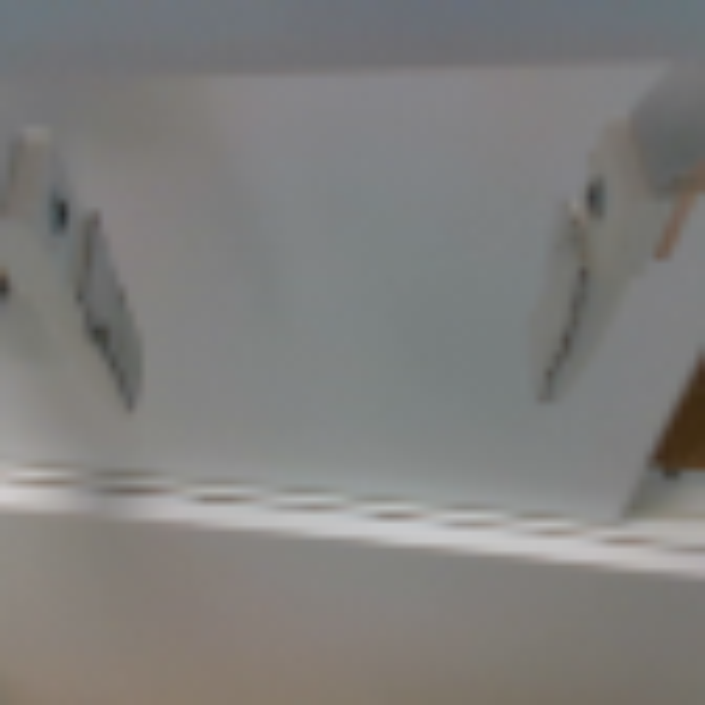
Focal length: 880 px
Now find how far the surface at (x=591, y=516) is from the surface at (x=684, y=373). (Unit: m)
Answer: 0.081 m
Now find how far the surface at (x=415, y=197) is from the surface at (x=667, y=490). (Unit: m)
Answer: 0.190 m
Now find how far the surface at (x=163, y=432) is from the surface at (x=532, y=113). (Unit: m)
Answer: 0.189 m
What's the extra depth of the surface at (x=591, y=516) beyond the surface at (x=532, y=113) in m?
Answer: 0.111 m
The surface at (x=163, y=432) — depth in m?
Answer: 0.347 m
